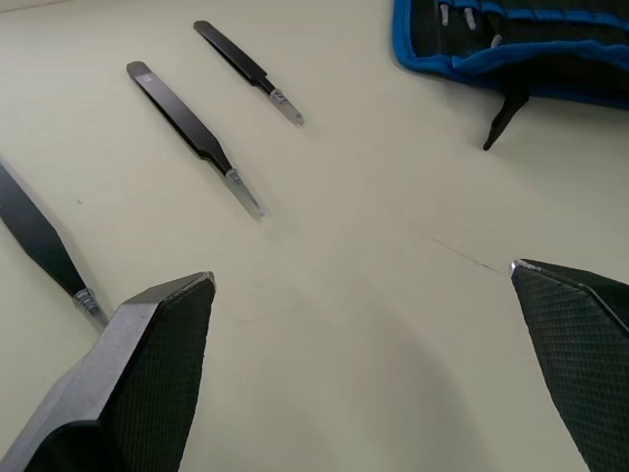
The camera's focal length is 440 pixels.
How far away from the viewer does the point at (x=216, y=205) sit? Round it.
It's about 17 cm away.
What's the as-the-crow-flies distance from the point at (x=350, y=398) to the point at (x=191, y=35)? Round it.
Estimated: 20 cm.
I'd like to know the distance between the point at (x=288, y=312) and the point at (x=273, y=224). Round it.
4 cm
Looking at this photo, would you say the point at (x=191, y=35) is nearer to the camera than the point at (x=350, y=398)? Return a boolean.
false
